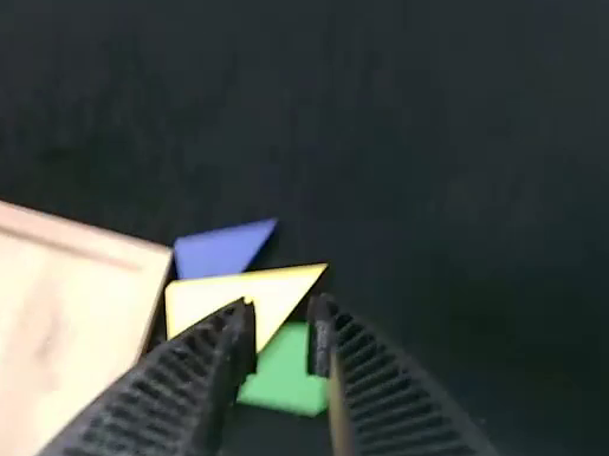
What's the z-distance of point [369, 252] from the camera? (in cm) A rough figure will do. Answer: 25 centimeters
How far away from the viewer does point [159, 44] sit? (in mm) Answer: 267 millimeters
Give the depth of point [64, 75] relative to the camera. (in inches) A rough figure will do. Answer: 10 inches
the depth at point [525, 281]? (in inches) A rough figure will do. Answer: 10 inches
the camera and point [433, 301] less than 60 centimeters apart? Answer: Yes
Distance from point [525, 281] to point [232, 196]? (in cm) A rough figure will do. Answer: 14 centimeters
